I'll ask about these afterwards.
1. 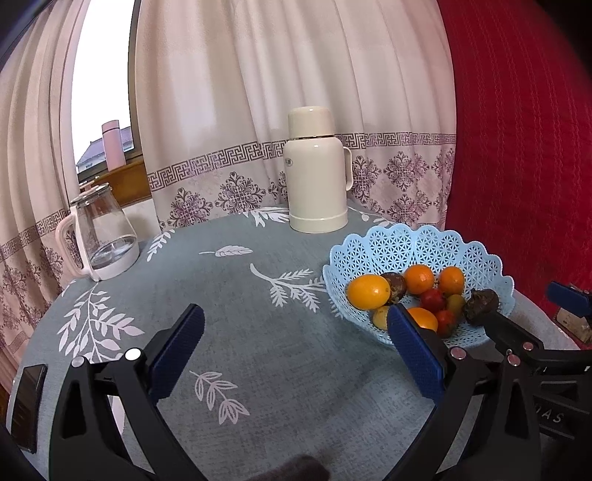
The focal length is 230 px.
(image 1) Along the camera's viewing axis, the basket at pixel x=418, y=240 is 11.4 inches out.
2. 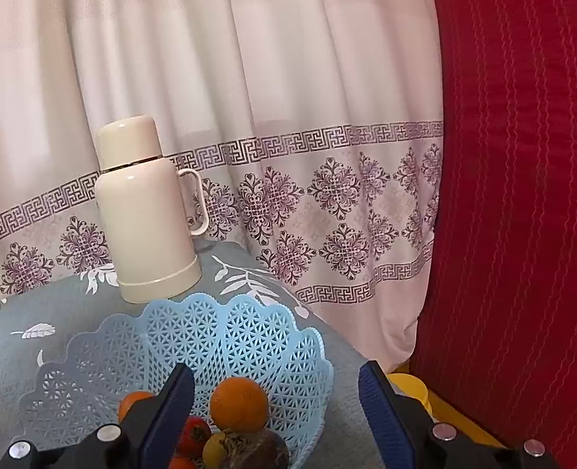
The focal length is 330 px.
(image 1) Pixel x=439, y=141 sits 30.1 inches from the camera.
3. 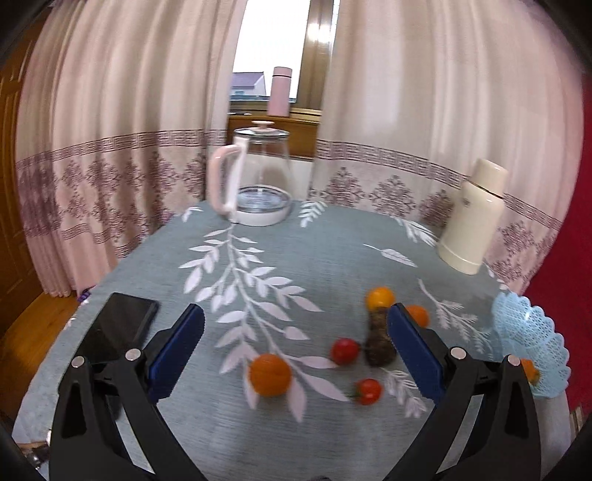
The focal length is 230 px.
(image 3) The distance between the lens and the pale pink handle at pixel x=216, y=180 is 14.7 inches.
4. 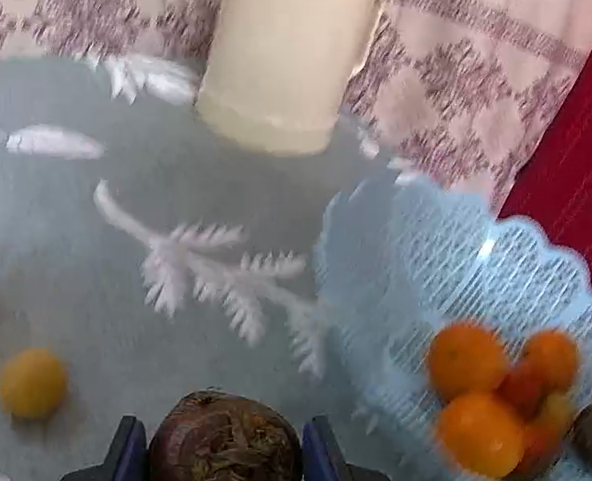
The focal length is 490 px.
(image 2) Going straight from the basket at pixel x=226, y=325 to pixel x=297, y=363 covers 3.2 inches.
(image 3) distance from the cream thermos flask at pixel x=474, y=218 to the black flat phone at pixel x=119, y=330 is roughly 23.9 inches
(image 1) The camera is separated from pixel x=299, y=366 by 7.3 inches.
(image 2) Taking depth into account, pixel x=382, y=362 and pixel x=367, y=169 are 24.0 inches apart.
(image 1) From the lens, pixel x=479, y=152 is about 28.5 inches away.
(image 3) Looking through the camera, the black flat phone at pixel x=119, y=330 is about 7.2 inches away.
